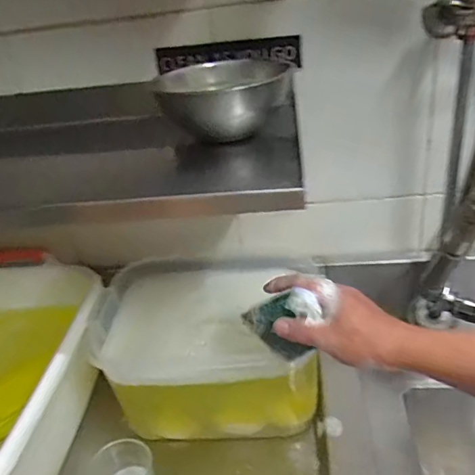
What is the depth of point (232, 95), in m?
0.530
